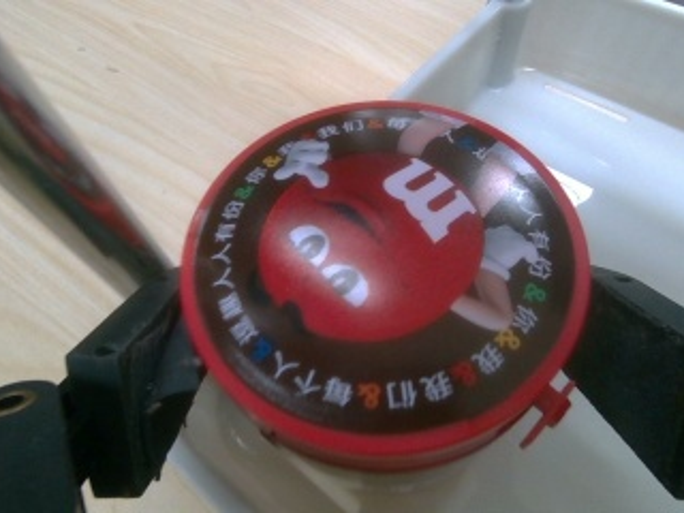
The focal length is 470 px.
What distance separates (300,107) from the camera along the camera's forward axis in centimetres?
24.6

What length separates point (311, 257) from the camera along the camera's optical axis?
0.08m

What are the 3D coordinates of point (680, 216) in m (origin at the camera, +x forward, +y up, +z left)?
(0.175, 0.015, -0.128)

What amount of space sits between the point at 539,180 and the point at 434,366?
0.04 meters

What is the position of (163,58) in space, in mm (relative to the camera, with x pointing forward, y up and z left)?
(269, 115, 104)

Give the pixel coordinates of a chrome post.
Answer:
(18, 137)

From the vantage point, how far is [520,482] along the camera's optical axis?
5.82 inches

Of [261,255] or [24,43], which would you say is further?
[24,43]

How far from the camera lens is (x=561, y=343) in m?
0.07

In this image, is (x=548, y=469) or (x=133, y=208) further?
(x=133, y=208)

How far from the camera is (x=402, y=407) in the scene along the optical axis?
6.6cm

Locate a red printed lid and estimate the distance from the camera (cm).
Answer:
[385,278], 7.6 cm

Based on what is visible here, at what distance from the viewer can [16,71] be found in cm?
27.0

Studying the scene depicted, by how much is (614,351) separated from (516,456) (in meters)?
0.09

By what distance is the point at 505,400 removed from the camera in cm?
6.6

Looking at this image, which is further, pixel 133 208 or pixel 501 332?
pixel 133 208

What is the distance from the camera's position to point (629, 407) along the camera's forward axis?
0.254 ft

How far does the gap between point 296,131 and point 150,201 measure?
15.8 cm
